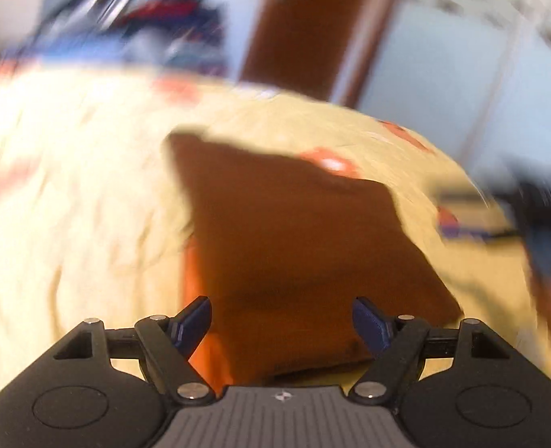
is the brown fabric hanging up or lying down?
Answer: lying down
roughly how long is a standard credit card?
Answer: about 8.6 cm
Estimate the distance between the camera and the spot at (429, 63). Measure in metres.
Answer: ~1.076 m
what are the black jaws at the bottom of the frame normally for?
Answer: grasping and holding things
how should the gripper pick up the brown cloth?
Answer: pinch a fold or edge and lift slowly
